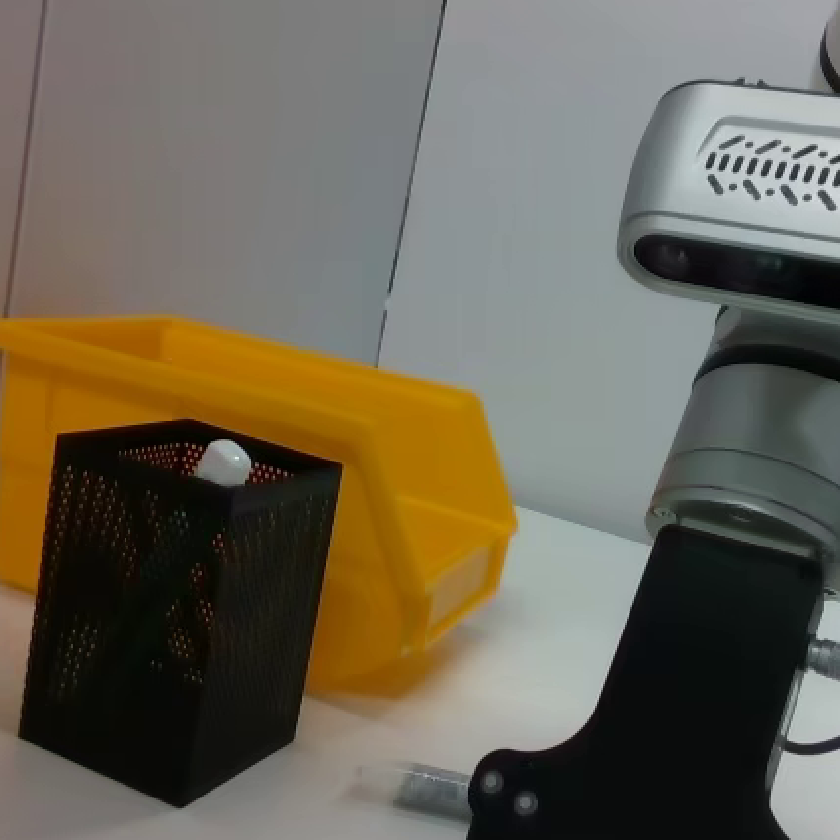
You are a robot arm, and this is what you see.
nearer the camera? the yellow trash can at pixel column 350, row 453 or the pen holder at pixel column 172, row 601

The pen holder, it seems.

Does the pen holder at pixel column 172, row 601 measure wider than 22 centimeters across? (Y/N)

N

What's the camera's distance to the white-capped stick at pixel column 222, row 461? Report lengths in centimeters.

Somewhere near 37.6 centimeters.

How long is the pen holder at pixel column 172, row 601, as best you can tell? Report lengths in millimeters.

137 millimeters end to end.

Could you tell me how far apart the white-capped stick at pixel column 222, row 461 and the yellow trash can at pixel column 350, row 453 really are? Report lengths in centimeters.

Estimated: 10.6 centimeters.

